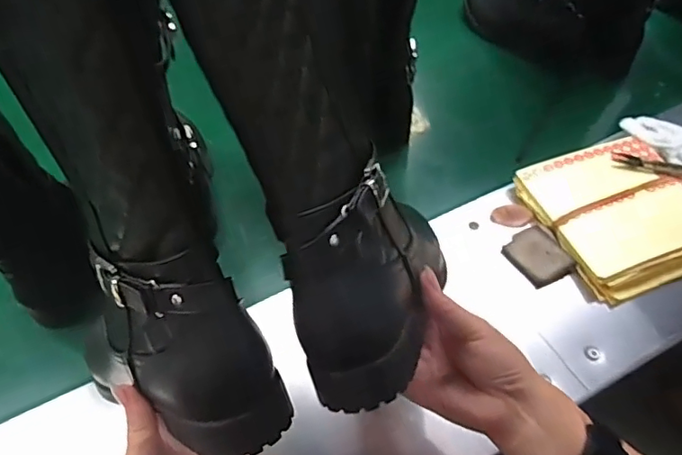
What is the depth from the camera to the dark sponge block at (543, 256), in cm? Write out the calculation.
Opposite edges: (516, 233), (560, 280)
Actual size across the line of sight ≈ 7.0 cm
Size in the image = √((560 − 516)² + (280 − 233)²) = 64 px
Focal length ≈ 540 px
Depth = focal length × actual size ÷ size in the image = 540 × 7.0 ÷ 64 = 59.1 cm
